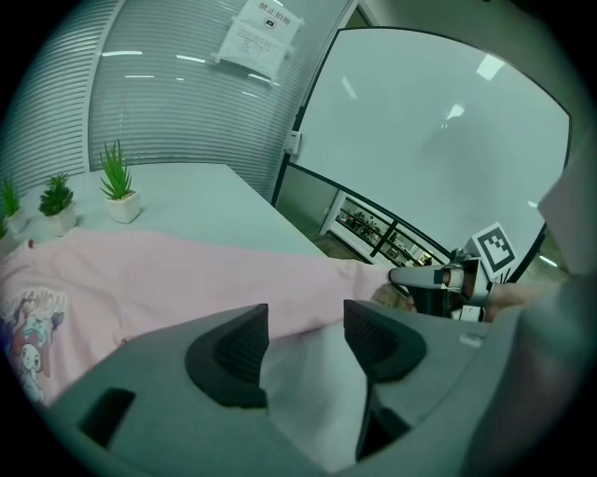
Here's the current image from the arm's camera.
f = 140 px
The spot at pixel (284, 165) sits 30.0 inches from the camera.
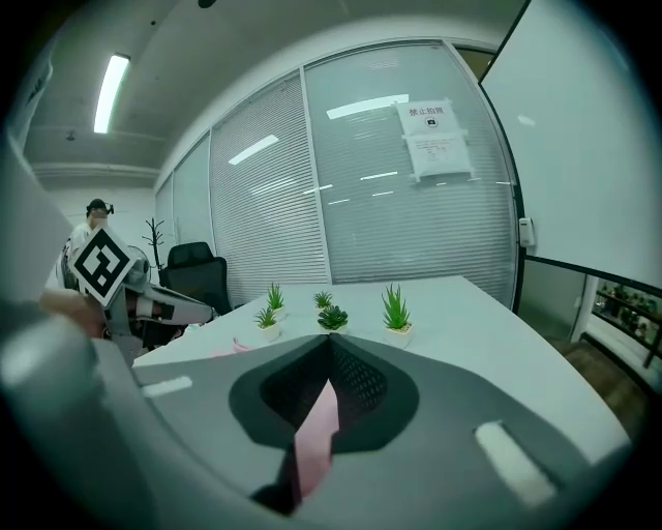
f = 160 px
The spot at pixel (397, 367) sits 2.4 inches from the camera.
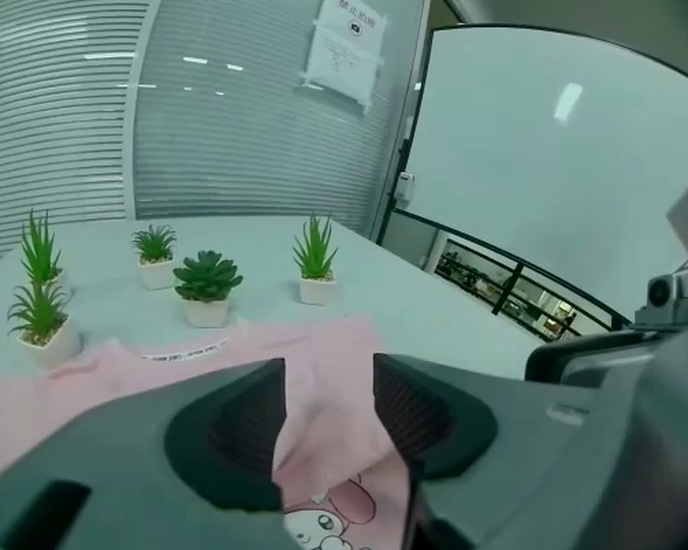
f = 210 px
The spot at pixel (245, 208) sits 26.2 inches from the camera.
